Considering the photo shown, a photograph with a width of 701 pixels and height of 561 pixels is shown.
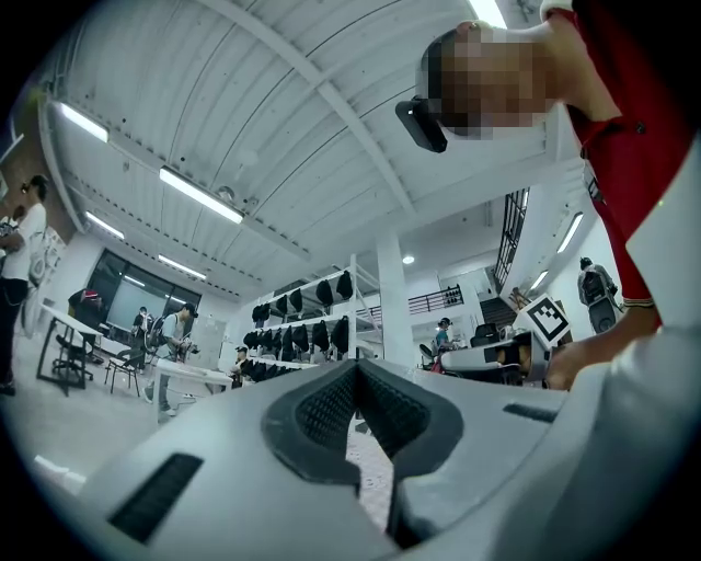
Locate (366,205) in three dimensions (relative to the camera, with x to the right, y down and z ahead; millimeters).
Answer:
(197, -1007, 2156)

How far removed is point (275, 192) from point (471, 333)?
612.9 cm

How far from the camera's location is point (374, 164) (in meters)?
1.649

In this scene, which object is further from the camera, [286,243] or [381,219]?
[286,243]

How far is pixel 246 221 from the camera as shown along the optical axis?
2156mm

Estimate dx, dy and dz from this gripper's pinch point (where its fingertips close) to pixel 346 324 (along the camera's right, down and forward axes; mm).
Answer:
(-50, 310, 1168)

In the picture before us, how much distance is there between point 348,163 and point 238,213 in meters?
1.451

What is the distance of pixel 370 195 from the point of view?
2.014 m

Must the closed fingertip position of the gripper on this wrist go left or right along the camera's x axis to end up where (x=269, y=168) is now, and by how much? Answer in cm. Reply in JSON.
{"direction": "left", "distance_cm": 97.2}

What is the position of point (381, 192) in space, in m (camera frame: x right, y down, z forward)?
(0.380, -1.111, 1.967)

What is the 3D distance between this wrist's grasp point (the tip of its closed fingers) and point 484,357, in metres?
0.185

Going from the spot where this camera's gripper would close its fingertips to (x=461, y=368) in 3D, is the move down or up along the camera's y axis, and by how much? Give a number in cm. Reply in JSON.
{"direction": "down", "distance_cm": 6.9}

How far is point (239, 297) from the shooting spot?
5.058m

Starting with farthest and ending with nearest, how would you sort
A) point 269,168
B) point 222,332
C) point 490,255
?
point 490,255 → point 222,332 → point 269,168

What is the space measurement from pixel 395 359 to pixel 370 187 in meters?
1.972

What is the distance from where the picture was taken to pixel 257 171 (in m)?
1.632

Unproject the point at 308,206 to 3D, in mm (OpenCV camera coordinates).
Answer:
(-607, -1008, 2161)

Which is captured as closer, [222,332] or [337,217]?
[337,217]

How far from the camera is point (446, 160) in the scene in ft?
4.963

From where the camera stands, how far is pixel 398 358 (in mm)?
1450

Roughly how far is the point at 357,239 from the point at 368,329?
60.92 inches

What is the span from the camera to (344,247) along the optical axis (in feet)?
9.659

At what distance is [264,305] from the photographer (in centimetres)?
225.0

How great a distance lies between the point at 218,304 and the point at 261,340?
12.909ft

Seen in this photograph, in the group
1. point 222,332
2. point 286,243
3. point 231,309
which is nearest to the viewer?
point 286,243

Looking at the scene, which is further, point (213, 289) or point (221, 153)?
point (213, 289)

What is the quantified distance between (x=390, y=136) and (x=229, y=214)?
2036mm
